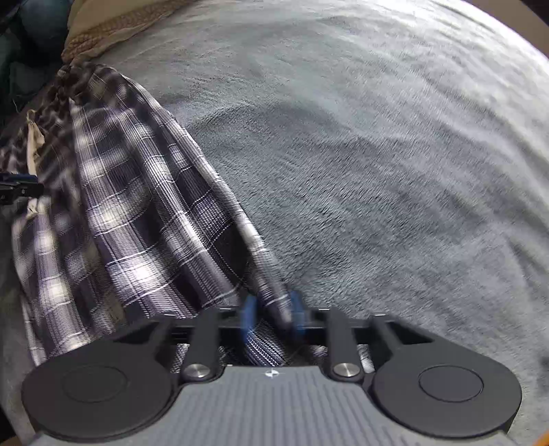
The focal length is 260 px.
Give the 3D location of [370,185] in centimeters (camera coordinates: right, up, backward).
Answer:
(7.1, 4.0, -18.5)

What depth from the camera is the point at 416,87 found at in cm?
21.9

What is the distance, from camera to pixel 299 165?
0.641ft

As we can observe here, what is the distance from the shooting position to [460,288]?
147 mm

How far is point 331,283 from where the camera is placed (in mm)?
162

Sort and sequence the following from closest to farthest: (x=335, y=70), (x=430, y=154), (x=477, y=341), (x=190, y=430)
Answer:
(x=190, y=430) < (x=477, y=341) < (x=430, y=154) < (x=335, y=70)

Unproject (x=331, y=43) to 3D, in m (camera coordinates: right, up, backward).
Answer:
(0.071, 0.255, -0.258)

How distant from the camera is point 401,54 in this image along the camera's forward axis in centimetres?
24.6

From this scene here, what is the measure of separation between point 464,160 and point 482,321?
0.14 m

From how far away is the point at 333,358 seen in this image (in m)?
0.06

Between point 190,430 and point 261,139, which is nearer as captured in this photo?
point 190,430

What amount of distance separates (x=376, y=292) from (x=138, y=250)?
164 mm

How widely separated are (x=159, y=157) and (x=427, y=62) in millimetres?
348

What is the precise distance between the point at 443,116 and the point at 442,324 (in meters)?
0.20

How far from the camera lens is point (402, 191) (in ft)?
0.59

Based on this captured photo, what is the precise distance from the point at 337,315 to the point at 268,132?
0.558 feet

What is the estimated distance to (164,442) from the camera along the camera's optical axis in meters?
0.03

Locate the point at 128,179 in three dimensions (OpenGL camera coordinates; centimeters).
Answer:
(-12.4, 4.8, -18.3)

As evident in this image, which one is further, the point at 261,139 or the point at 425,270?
the point at 261,139

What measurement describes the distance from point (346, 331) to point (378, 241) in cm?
10.9

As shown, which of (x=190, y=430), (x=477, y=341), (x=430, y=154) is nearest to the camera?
(x=190, y=430)

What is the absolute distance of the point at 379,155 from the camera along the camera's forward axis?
19.2 centimetres

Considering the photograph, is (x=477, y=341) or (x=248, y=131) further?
(x=248, y=131)
